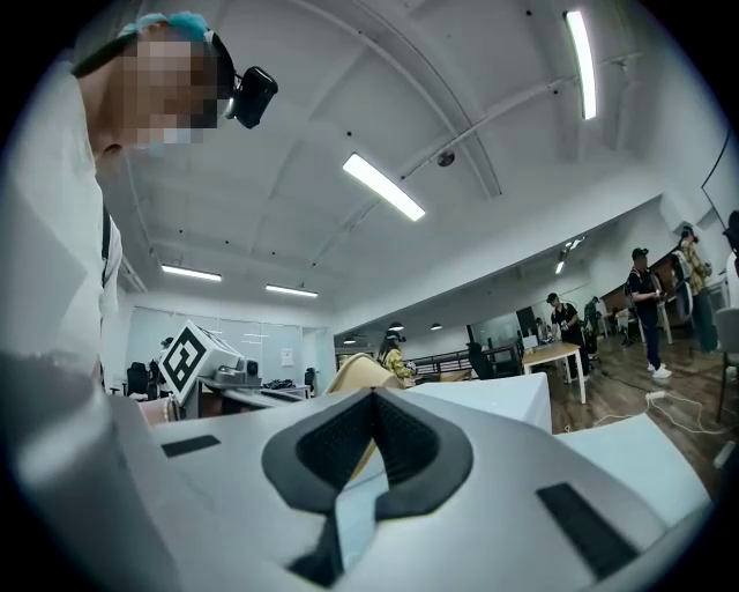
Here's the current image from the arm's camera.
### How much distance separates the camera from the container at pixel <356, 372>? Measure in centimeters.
Close to 16.7cm.

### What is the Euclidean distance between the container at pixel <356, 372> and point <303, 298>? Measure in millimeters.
It comes to 5351mm.

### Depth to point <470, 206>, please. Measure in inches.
It's roughly 106.6in from the lens.

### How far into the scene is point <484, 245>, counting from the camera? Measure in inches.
The depth is 98.5in.

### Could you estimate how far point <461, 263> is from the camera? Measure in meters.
Approximately 2.770m.

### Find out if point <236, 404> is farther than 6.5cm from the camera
Yes

